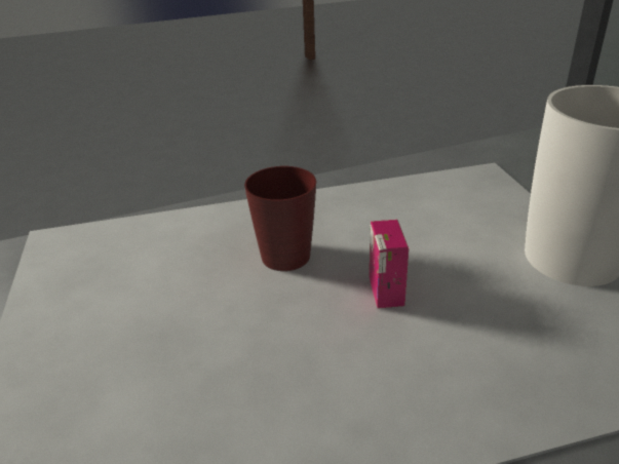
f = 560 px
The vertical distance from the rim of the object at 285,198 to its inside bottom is 6.1 cm.
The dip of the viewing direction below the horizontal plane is 34 deg.
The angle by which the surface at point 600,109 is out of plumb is 0 deg.
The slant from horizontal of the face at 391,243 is 2 deg.
